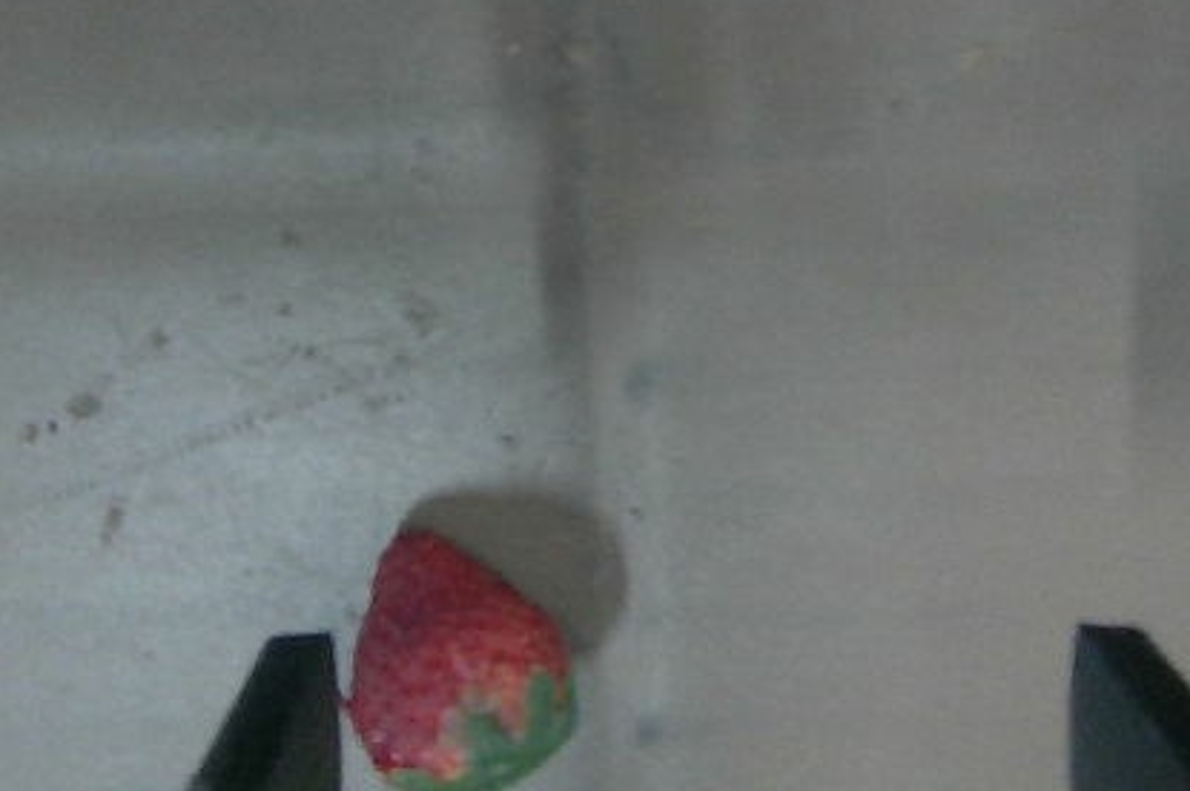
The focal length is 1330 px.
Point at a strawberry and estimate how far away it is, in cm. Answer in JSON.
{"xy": [454, 672], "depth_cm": 18.5}
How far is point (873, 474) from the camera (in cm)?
19.6
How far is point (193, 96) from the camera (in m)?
0.187
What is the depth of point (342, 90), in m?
0.185
